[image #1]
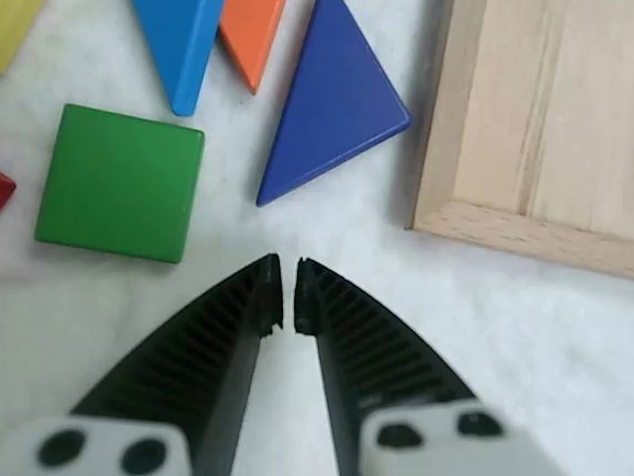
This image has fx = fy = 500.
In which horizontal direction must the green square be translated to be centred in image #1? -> Right.
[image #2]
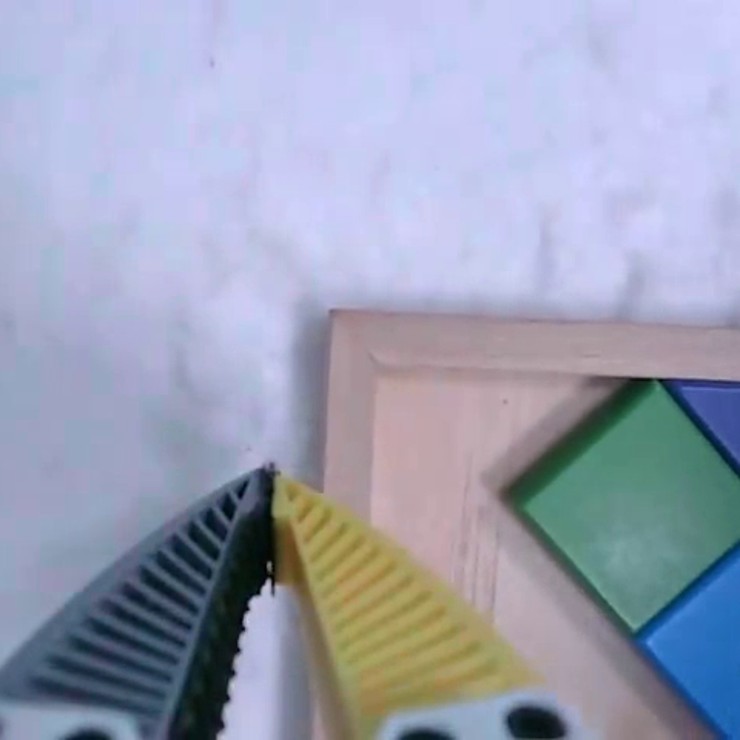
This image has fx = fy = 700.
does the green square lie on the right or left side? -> Right.
